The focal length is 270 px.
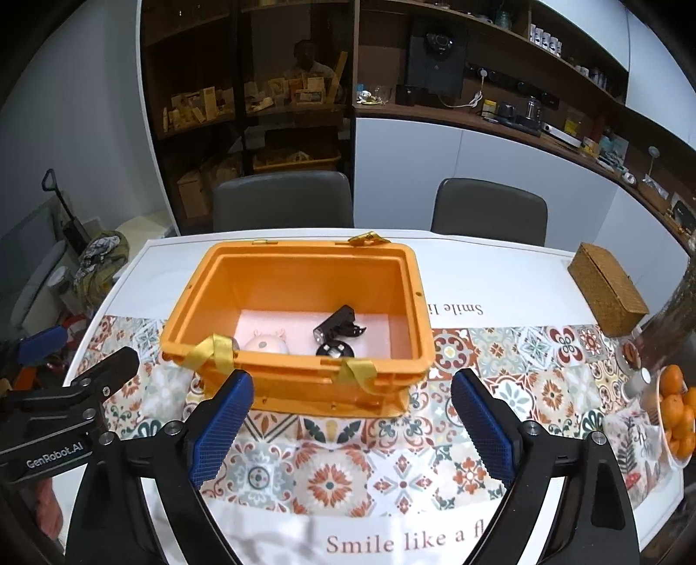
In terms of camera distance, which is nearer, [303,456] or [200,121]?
[303,456]

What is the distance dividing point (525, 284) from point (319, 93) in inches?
38.71

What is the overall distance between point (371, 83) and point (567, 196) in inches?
43.09

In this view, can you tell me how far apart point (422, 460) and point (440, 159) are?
963 millimetres

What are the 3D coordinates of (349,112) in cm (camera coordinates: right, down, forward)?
(-0.7, -68.2, 80.6)

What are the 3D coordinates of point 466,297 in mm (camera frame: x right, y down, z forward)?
(226, -4, 500)

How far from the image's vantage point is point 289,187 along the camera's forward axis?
0.64 m

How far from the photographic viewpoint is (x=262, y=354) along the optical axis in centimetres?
24.0

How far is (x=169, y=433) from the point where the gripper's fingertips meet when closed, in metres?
0.09

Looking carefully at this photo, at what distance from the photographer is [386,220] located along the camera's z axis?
1049 mm

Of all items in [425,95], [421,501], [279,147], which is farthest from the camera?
[279,147]

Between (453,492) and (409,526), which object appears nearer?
(409,526)

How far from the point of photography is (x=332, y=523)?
24.0cm

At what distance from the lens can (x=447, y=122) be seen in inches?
30.12

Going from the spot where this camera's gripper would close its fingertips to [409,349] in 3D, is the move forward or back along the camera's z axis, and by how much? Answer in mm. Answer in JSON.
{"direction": "forward", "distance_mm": 145}

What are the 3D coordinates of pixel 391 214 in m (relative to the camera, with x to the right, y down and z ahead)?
(0.159, -0.339, 1.031)

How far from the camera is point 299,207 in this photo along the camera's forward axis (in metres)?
0.66

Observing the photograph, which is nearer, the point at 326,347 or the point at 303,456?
the point at 303,456

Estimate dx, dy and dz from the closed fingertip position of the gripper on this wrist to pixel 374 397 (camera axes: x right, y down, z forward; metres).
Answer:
(0.026, 0.083, 0.184)

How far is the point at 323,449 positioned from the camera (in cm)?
30.9

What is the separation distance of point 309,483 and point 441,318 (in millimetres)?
345

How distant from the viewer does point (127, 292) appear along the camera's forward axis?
49.2 centimetres

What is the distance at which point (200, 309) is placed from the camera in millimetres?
309

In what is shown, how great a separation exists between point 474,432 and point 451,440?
0.28m

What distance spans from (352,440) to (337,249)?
0.26 meters

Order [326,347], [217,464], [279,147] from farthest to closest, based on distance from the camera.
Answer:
1. [279,147]
2. [326,347]
3. [217,464]

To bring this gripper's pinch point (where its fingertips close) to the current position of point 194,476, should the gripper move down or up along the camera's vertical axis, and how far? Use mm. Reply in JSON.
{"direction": "down", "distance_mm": 18}
